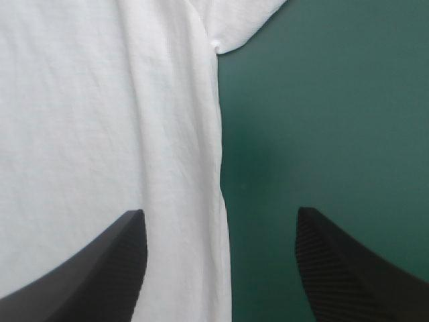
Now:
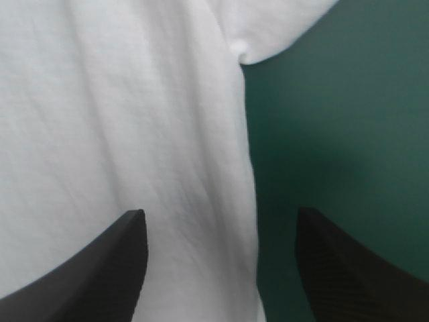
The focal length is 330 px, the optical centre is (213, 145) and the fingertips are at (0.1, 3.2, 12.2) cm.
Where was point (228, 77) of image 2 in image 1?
[209, 61]
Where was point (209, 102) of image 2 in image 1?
[198, 81]
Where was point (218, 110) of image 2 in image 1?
[203, 88]
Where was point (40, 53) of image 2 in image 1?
[100, 45]
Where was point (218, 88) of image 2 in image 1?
[203, 70]
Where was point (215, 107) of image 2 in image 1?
[201, 86]
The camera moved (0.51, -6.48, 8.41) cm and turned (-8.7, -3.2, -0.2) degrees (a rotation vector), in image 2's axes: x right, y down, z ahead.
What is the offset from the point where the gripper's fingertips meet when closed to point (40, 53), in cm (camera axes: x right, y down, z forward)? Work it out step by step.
Same point in image 1: (100, 45)
Lens distortion: small
Without the rotation = (100, 45) rotated by (8.7, 3.2, 0.2) degrees = (115, -11)
Shift in x = 115 - 40 = 75 px
Pixels from centre = 115 - 213 = -98 px
Depth = (focal length · move right - pixels from centre · move ahead) / shift = (330 · 0.51 - (-98) · 8.41) / 75 = (168.3 - (-824.18)) / 75 = 992.48 / 75 = 13.2 cm
Right of the camera = (x - centre x) · depth / focal length = (40 - 213) · 13.2 / 330 = -6.9 cm
Down from the camera = (y - centre y) · depth / focal length = (53 - 145) · 13.2 / 330 = -3.7 cm
Offset = (right, down, depth) - fingertips = (-6.9, -3.7, 13.2) - (0.1, 3.2, 12.2) = (-7.0, -6.9, 1.0) cm
Between the fingers? no
